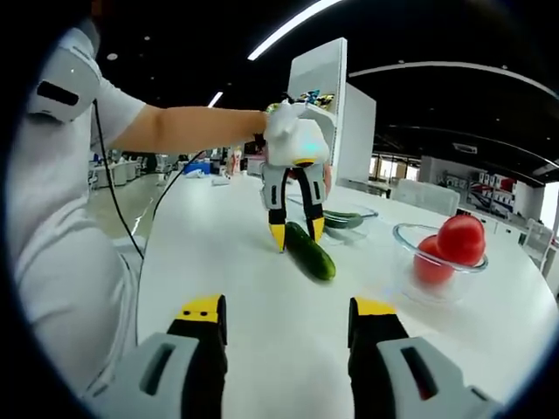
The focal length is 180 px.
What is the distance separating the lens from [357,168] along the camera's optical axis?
10.437 ft

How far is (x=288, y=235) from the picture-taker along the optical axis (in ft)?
1.014

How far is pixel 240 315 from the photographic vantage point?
0.486ft

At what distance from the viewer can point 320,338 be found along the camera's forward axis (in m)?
0.130

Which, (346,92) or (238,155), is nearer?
(238,155)

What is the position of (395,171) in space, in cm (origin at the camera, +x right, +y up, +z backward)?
(341.8, 124.0, -518.9)

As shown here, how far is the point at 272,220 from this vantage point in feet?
0.872

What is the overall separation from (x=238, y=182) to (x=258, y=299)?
908 mm

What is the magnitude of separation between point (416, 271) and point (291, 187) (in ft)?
2.750

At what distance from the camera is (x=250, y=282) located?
0.201m

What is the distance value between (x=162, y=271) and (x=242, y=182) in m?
0.915

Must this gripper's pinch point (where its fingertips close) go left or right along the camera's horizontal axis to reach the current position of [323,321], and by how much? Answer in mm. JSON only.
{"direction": "right", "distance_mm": 21}

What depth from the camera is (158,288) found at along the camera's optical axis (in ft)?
0.502

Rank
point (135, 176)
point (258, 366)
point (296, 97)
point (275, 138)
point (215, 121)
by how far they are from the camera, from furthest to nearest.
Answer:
point (135, 176), point (296, 97), point (215, 121), point (275, 138), point (258, 366)

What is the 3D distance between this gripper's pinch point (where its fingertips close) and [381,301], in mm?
121

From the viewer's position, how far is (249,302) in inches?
6.64

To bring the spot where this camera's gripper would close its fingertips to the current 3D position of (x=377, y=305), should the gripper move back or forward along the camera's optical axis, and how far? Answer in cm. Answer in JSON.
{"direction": "back", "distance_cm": 4.1}

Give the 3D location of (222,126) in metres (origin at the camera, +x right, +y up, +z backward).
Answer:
(-0.110, 0.136, -0.262)

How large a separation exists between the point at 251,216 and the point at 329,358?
0.376 meters

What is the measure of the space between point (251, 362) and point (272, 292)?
0.092 meters

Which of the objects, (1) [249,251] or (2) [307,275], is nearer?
(2) [307,275]

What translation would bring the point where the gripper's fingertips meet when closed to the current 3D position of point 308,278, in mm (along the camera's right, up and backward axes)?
(13, -33, -94)

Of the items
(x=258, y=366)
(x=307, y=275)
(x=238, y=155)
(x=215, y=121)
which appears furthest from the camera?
(x=238, y=155)

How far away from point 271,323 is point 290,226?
198 millimetres

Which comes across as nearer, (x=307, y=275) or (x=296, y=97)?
(x=307, y=275)

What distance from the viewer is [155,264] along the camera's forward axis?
7.63 inches

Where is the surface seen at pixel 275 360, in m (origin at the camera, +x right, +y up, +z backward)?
(-0.011, -0.115, -0.105)
